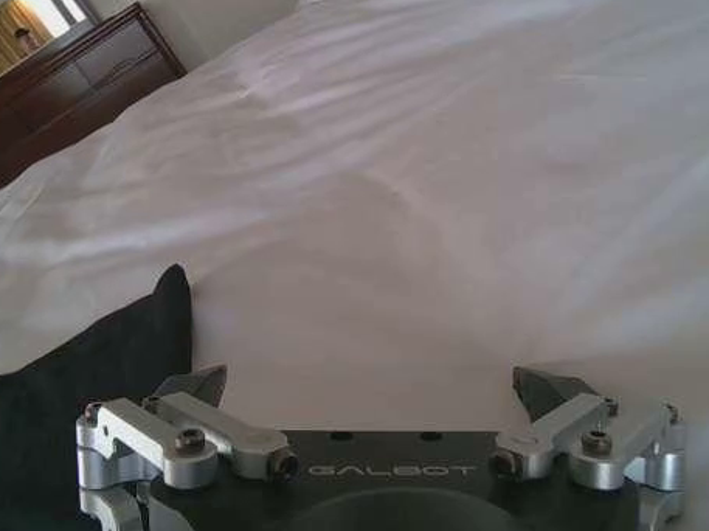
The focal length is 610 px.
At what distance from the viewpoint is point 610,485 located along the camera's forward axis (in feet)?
0.373

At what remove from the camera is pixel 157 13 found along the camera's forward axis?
3135 mm

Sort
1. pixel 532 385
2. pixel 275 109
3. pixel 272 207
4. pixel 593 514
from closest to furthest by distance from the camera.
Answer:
pixel 593 514 → pixel 532 385 → pixel 272 207 → pixel 275 109

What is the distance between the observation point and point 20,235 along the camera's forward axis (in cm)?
76.5

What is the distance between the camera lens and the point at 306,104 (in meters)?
0.581

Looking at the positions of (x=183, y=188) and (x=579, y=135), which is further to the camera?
(x=183, y=188)

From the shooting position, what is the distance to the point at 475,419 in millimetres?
196

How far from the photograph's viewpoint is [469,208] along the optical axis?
11.01 inches

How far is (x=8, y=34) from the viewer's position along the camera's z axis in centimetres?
296.9

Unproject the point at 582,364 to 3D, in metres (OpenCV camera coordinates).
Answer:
(0.069, 0.030, 0.186)

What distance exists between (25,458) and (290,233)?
18.7 centimetres

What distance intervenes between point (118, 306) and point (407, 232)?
23.8cm

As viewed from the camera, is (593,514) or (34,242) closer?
(593,514)

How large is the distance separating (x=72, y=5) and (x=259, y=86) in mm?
2810

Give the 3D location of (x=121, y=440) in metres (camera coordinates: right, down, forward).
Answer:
(-0.053, 0.040, 0.139)

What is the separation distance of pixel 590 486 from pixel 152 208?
1.683 ft

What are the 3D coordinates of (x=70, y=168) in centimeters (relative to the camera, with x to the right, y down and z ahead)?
(-51.7, -17.7, 108.4)

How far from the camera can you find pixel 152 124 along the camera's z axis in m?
0.972

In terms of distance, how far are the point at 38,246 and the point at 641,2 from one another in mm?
634

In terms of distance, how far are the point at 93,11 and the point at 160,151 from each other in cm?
278.1

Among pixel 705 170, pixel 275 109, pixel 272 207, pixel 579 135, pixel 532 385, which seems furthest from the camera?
pixel 275 109

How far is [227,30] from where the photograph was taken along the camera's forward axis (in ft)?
10.688

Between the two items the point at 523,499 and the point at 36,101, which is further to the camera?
the point at 36,101
